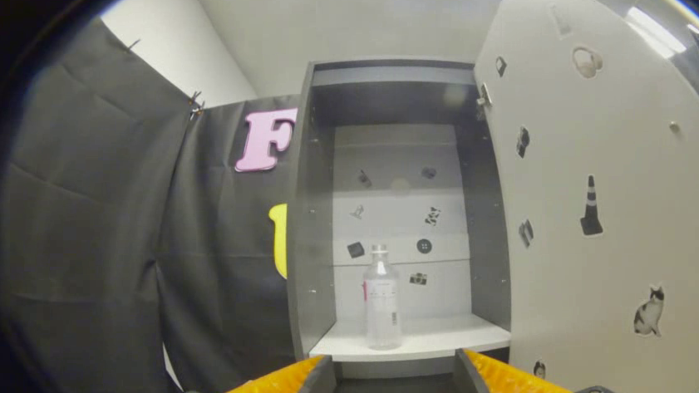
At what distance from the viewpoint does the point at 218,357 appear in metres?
0.780

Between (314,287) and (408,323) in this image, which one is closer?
(314,287)

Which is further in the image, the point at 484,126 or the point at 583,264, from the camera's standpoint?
the point at 484,126

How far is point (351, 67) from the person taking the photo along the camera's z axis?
55.6 centimetres

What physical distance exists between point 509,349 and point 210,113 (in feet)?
5.071

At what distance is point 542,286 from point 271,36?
8.416ft

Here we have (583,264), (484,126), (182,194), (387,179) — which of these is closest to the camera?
(583,264)

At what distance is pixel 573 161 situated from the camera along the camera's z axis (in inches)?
8.35

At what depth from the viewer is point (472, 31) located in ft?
5.488

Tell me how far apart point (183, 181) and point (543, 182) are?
124.0 centimetres

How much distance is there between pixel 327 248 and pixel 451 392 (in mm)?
517

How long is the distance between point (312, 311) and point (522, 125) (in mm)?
508

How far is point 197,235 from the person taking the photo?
929 mm

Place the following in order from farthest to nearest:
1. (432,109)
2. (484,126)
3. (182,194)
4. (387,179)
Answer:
(182,194), (387,179), (432,109), (484,126)

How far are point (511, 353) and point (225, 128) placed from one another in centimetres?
136.9

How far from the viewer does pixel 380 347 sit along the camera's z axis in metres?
0.388

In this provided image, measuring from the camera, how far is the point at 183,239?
3.019ft

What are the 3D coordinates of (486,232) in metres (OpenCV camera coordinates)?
(0.306, 0.087, 0.532)

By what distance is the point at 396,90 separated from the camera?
0.576m

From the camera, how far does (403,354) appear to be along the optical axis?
35.9cm

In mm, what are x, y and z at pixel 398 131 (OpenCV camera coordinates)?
(150, -238, 817)

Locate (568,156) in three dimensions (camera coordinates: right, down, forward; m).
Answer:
(0.239, -0.060, 0.220)

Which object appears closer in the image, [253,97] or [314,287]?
[314,287]
